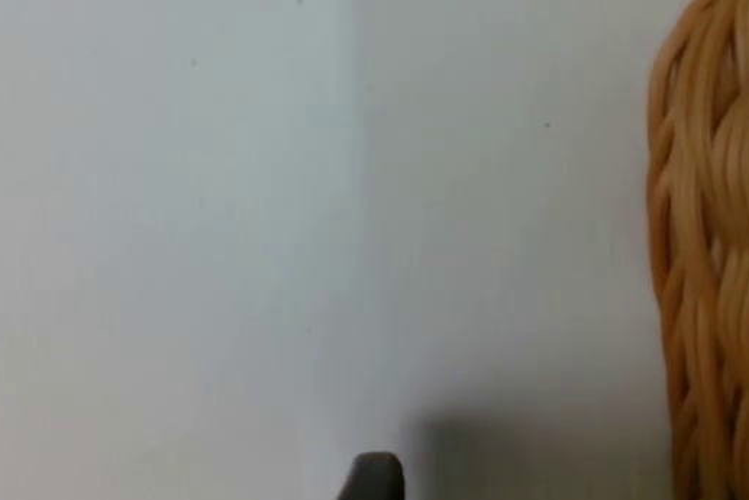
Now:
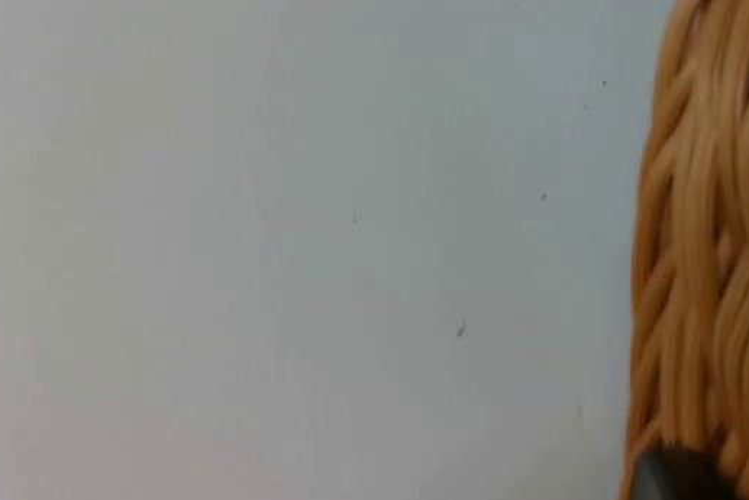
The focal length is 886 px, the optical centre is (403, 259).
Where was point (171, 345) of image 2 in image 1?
[303, 320]
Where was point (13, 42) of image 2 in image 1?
out of view
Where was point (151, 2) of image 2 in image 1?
out of view
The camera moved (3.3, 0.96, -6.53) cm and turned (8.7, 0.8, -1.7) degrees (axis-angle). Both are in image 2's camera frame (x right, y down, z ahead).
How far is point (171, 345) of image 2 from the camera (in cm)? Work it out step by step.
Match in image 1: (303, 320)
Lens distortion: small
Corrected for the turn = (303, 320) rotated by (-8.7, -0.8, 1.7) degrees = (284, 455)
Shift in x = 284 - 171 = 113 px
Pixels from centre = 284 - 403 = -119 px
Depth = (focal length * move right - pixels from centre * move ahead) / shift = (886 * 3.3 - (-119) * (-6.53)) / 113 = (2923.8 - 777.07) / 113 = 2146.73 / 113 = 19.0 cm
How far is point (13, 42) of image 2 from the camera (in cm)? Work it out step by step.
Match in image 1: out of view, so can't triangulate
Estimated depth ~ 17.6 cm
